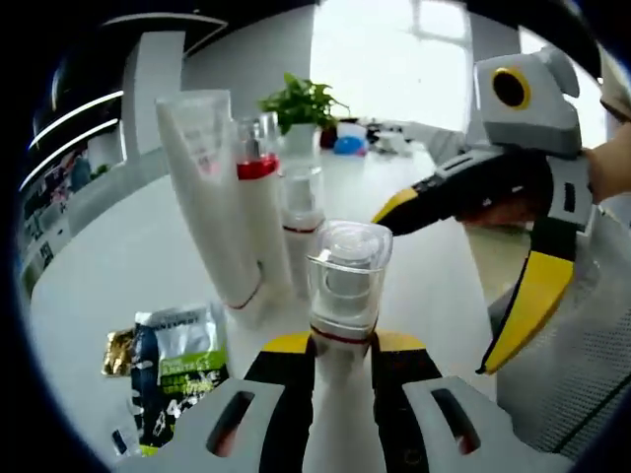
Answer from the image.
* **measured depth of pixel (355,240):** 72 mm
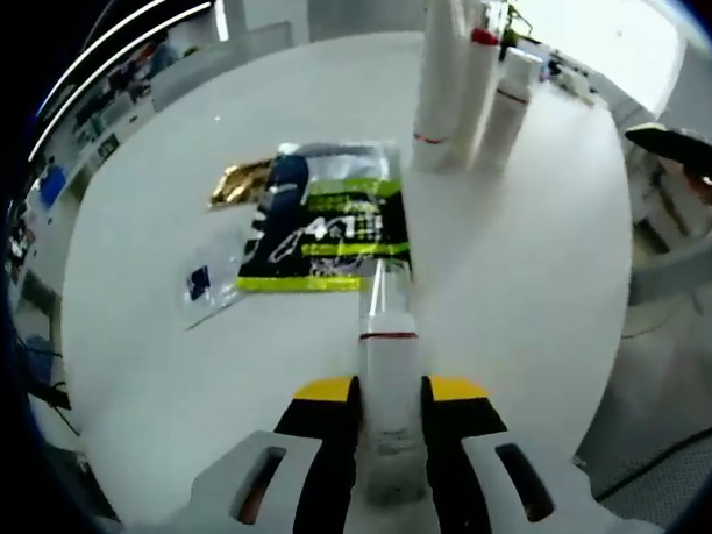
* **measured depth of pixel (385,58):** 433 mm
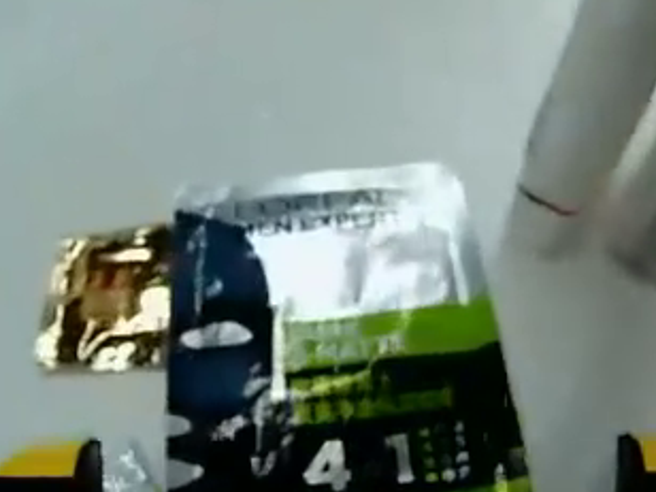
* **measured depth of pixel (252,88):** 227 mm
